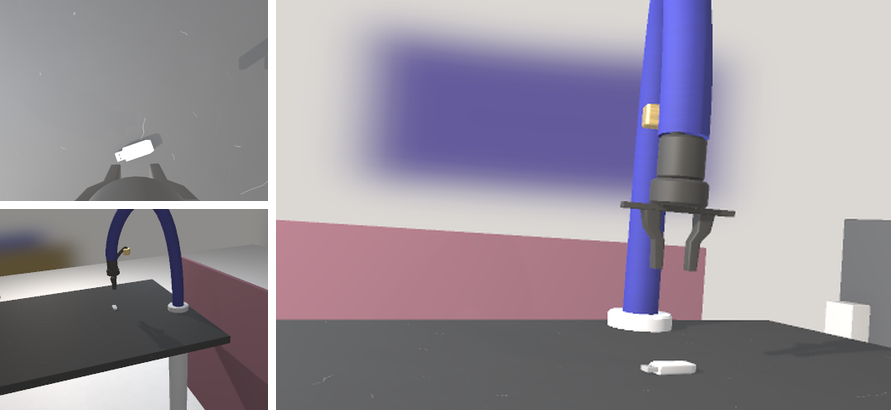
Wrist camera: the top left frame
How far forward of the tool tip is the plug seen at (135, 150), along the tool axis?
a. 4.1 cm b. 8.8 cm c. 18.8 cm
b
